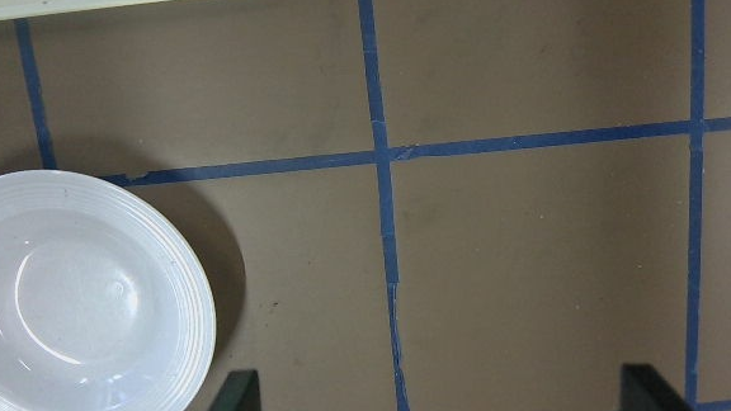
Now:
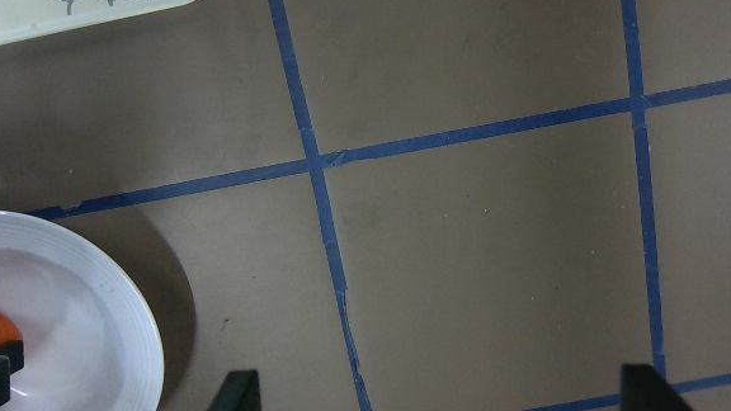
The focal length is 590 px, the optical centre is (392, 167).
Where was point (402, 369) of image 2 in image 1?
[443, 367]
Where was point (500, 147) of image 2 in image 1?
[563, 156]
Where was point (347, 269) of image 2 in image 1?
[400, 262]
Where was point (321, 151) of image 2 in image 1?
[390, 144]
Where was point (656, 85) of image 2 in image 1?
[716, 111]
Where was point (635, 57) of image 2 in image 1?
[699, 82]
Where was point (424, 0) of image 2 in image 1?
[507, 8]
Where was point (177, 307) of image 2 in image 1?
[228, 286]
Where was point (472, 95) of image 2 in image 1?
[542, 104]
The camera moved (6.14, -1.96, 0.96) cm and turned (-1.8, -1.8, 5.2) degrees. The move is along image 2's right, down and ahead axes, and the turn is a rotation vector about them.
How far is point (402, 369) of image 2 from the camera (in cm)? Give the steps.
Match in image 1: (443, 367)
Lens distortion: small
With the camera's turn undone = (443, 367) rotated by (1.8, 1.8, -5.2) degrees = (478, 341)
Disparity in x = 478 − 402 = 76 px
Pixels from centre = 478 − 392 = 86 px
Depth = (focal length × move right − pixels from centre × move ahead) / disparity = (590 × 6.14 − 86 × 0.96) / 76 = (3622.6 − 82.56) / 76 = 3540.04 / 76 = 46.6 cm
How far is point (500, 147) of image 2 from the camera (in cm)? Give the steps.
Match in image 1: (563, 156)
Lens distortion: small
With the camera's turn undone = (563, 156) rotated by (1.8, 1.8, -5.2) degrees = (581, 121)
Disparity in x = 581 − 500 = 81 px
Pixels from centre = 581 − 392 = 189 px
Depth = (focal length × move right − pixels from centre × move ahead) / disparity = (590 × 6.14 − 189 × 0.96) / 81 = (3622.6 − 181.44) / 81 = 3441.16 / 81 = 42.5 cm
